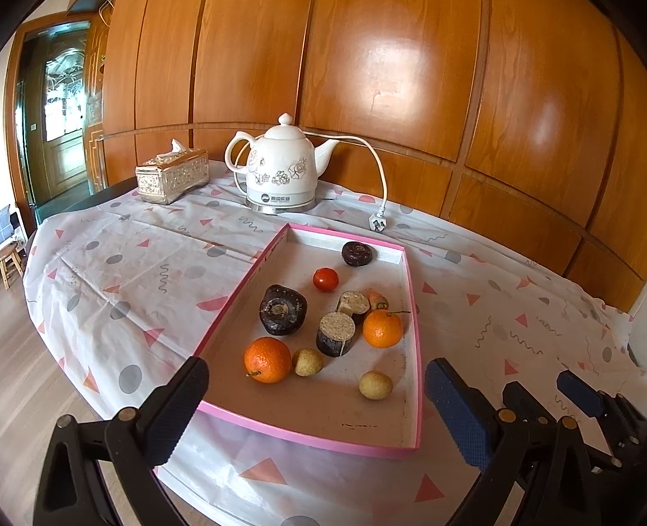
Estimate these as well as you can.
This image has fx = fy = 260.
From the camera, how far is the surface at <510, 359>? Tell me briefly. Roughly 259 mm from the viewpoint.
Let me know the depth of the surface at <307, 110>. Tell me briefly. Approximately 535 mm.
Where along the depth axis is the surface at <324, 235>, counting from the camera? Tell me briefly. It's 394 mm away.
